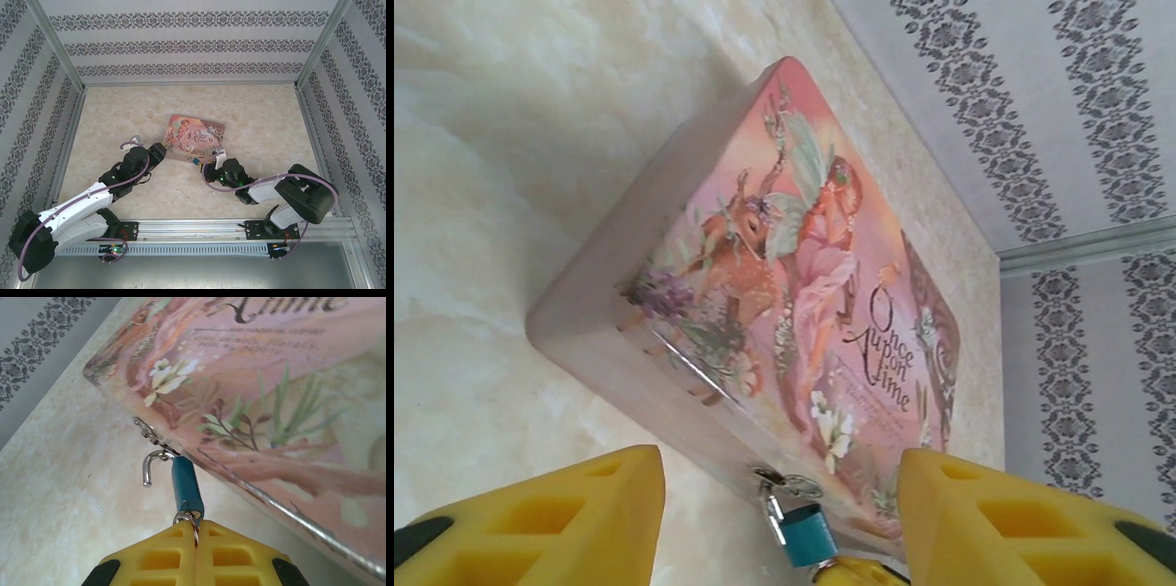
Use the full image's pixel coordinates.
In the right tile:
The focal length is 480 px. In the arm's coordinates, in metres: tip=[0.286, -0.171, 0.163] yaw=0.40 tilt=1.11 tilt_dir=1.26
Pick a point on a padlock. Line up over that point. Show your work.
Padlock: at (805, 533)
Spot straight below the gripper: (468, 452)
Gap right in the picture ≈ 0.132 m
Gap up in the picture ≈ -0.037 m
Picture right, in the arm's axes = (cos(yaw), sin(yaw)) = (cos(0.40), sin(0.40)) = (0.921, 0.389)
Picture up, in the arm's axes = (-sin(yaw), cos(yaw)) = (-0.389, 0.921)
Move = gap right × picture right + gap up × picture up = 0.132 × (0.921, 0.389) + (-0.037) × (-0.389, 0.921) = (0.136, 0.017) m
Goal = tip + move = (0.286, -0.171) + (0.136, 0.017) = (0.422, -0.154) m
Distance to move = √(0.136² + 0.017²) = 0.137 m
Lined up before moving (within 0.02 m)? 0.137 ≥ 0.02, so no
